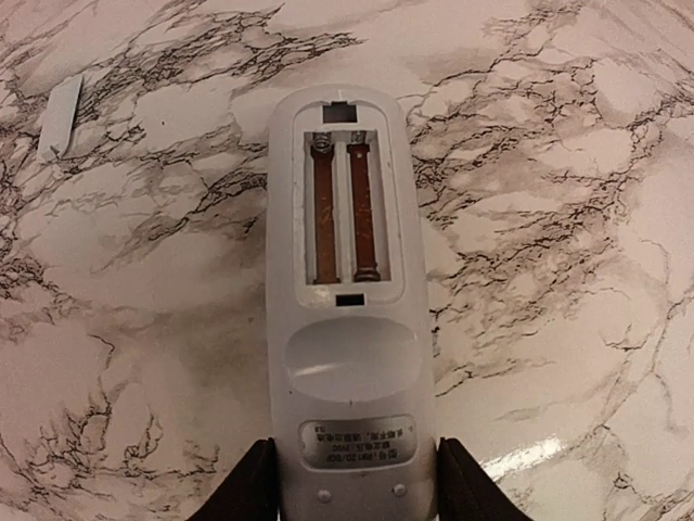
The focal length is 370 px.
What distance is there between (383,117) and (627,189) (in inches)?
5.76

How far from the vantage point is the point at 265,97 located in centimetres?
16.0

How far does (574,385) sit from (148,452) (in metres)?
0.19

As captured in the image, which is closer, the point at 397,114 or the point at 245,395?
the point at 397,114

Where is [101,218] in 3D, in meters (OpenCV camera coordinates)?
(-0.122, -0.024, 0.148)

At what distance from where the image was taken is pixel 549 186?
0.505 feet

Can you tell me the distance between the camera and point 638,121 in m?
0.17

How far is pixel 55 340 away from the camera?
13.6cm

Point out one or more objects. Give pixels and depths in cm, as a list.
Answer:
- slim white plastic remote control (347, 272): 9.4 cm

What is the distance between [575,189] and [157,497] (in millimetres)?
241

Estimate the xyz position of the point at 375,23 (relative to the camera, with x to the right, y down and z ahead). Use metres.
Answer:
(0.012, -0.135, 0.171)

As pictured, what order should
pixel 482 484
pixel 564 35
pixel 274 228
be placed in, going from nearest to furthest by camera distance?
pixel 482 484 → pixel 274 228 → pixel 564 35

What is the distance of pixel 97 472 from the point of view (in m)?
0.12

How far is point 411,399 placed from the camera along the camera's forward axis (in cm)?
8.4

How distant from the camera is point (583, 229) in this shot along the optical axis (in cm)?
15.0

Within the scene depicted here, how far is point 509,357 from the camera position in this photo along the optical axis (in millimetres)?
139

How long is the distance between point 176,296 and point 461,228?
0.405ft
